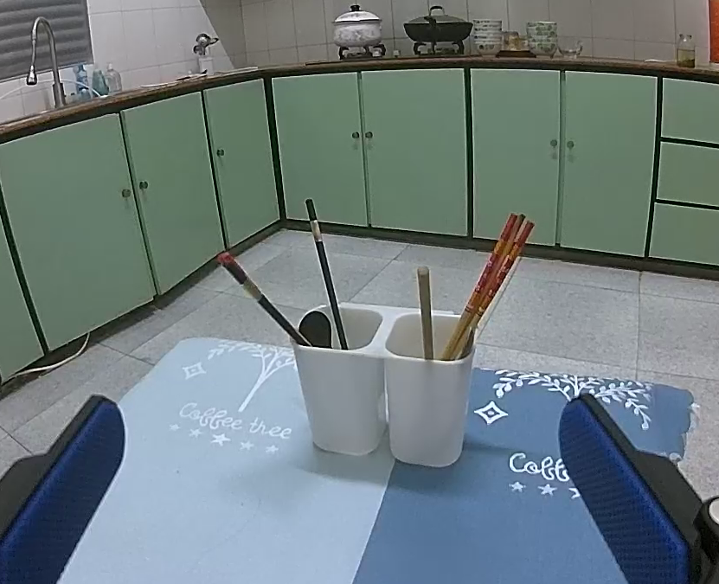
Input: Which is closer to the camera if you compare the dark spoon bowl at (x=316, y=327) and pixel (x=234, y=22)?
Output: dark spoon bowl at (x=316, y=327)
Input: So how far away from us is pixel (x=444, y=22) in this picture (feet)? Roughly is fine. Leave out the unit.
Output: 6
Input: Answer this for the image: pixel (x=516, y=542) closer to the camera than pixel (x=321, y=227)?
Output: yes
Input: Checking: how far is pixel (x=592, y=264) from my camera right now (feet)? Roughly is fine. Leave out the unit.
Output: 6
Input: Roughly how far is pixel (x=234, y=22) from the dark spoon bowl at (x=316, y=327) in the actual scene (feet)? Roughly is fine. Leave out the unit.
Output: 9
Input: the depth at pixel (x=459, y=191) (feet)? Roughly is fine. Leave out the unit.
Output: 7
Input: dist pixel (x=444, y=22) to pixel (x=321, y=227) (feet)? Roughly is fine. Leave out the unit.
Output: 4
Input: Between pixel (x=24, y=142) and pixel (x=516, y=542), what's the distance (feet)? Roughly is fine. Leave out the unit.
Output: 5
